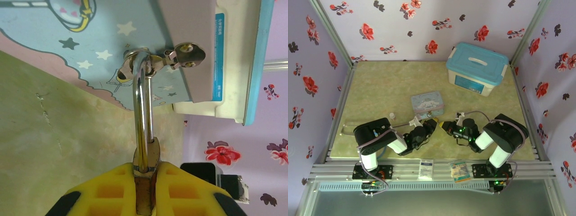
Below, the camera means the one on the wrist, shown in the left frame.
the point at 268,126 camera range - 63.1 cm
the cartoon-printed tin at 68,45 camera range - 7.0 cm
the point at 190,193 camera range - 7.1 cm
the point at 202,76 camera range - 10.1 cm
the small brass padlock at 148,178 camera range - 7.6 cm
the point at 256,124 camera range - 64.6 cm
